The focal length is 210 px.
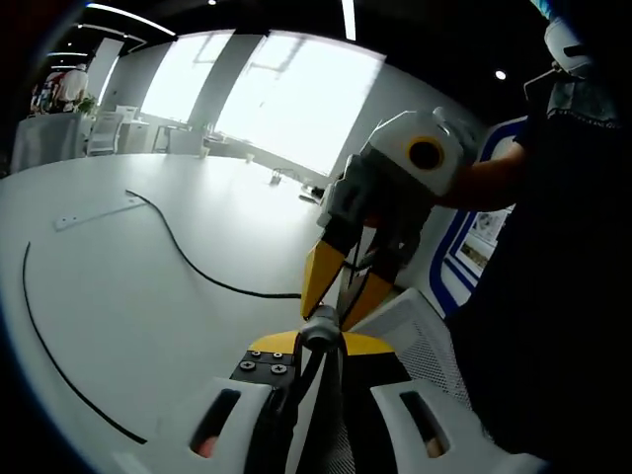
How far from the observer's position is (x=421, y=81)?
1.837m

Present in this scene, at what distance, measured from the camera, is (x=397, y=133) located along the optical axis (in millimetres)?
128

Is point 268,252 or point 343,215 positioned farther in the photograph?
point 268,252

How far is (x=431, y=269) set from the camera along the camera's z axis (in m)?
2.019

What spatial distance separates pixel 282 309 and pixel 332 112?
2.612 metres

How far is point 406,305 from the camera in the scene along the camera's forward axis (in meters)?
0.293

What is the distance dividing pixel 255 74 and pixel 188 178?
8.958 ft

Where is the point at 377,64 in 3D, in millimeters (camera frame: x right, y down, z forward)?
(761, -2274, 1935)

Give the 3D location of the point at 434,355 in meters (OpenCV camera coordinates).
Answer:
(0.145, 0.146, 0.205)

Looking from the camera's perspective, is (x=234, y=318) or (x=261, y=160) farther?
(x=261, y=160)

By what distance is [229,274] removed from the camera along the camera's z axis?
1.256 feet

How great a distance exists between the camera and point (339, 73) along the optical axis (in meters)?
2.107

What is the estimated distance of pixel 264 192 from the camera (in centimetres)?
107.2

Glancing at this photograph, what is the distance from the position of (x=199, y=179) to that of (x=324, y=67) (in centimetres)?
250.2

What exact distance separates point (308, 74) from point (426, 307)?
3.043 meters

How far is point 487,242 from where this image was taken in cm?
135.1

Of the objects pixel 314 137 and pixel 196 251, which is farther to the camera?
pixel 314 137

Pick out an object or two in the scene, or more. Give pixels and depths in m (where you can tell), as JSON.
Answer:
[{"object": "black strand", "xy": [312, 363]}, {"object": "gland", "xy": [321, 327], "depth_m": 0.106}]
